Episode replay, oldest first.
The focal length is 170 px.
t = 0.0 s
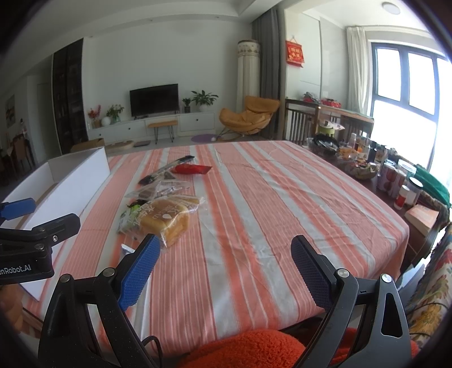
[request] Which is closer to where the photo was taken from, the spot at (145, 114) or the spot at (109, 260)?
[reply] The spot at (109, 260).
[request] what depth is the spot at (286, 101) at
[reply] Approx. 221.1 cm.
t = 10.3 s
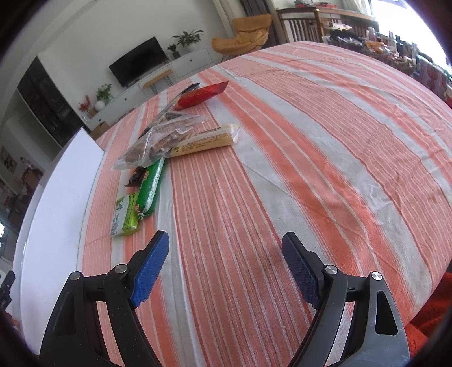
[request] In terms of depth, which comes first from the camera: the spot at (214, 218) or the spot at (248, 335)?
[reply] The spot at (248, 335).
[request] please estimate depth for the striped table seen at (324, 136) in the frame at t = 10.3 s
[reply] Approx. 16.4 cm.
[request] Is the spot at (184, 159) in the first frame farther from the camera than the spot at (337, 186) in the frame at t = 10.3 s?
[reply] Yes.
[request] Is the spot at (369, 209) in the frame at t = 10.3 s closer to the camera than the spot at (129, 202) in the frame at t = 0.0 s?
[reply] Yes.
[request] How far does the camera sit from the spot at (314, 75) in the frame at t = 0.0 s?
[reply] Approx. 211.1 cm.
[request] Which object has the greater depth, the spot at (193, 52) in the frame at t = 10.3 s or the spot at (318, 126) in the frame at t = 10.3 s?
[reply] The spot at (193, 52) in the frame at t = 10.3 s.
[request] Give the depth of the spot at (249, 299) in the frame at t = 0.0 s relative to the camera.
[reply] Approx. 19.2 cm.
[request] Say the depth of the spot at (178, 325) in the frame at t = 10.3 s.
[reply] Approx. 10.6 cm.
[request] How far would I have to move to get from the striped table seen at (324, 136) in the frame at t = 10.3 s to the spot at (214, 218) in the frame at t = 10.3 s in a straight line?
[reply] Approx. 14.7 cm.
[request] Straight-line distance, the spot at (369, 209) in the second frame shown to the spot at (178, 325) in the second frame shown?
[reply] Approx. 18.2 cm.
